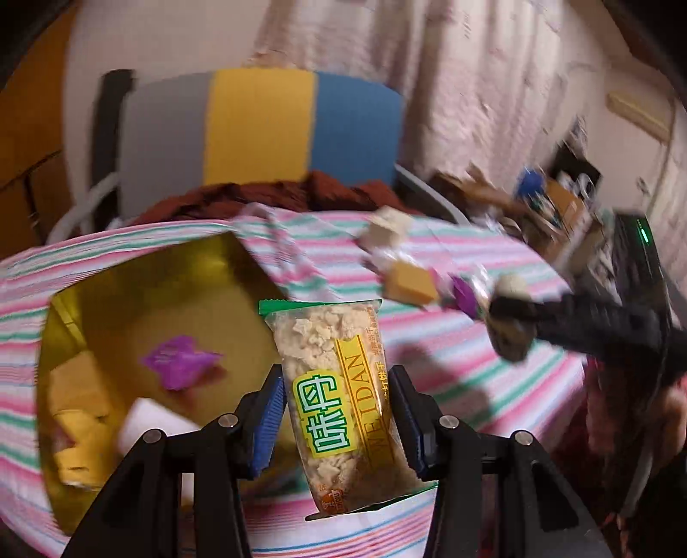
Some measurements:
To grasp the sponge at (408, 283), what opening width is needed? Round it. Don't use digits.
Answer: eight centimetres
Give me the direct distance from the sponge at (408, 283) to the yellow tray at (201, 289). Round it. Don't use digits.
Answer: twenty-seven centimetres
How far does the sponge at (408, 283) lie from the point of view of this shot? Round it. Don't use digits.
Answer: thirty-five centimetres
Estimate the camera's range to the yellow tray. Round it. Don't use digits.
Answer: thirty centimetres
